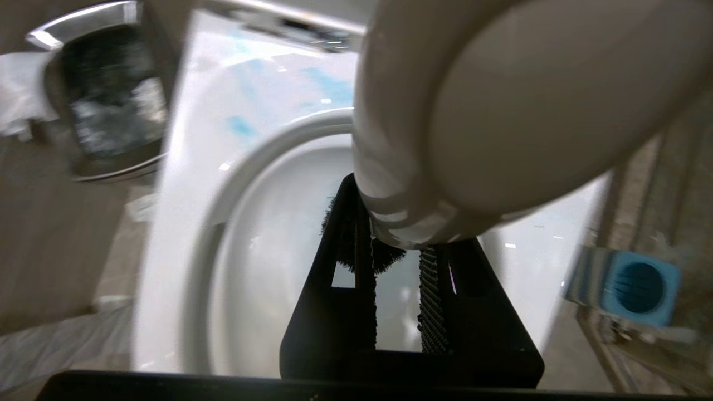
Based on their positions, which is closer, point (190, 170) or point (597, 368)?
point (190, 170)

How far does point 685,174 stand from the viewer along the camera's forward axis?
68.5 centimetres

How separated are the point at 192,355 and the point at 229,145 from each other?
0.199 meters

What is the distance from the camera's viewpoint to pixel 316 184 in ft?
1.454

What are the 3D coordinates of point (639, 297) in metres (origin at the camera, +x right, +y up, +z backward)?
(0.437, -0.148, -0.550)

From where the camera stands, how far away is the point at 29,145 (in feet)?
1.700

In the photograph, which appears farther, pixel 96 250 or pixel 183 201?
pixel 96 250

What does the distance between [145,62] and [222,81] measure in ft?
1.091

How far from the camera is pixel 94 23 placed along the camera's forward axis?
1.514ft

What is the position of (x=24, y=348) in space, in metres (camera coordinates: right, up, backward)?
(-0.450, -0.199, -0.483)

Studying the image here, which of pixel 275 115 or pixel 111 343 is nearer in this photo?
pixel 275 115

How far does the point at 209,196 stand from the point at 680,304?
674 millimetres

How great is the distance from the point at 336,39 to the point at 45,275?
66.0 centimetres

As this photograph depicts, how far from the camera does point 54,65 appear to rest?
1.439 feet

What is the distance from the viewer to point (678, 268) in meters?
0.549

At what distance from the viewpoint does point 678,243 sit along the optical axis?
59.1cm

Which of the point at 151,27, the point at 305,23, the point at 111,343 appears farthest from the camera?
the point at 111,343

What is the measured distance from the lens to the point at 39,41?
17.49 inches

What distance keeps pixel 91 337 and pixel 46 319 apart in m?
0.129

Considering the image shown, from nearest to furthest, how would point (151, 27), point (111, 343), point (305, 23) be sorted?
point (305, 23) → point (151, 27) → point (111, 343)

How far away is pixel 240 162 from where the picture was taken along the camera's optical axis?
0.326 m

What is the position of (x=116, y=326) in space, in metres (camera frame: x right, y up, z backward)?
(-0.437, -0.225, -0.646)

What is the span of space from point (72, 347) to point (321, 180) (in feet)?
1.630
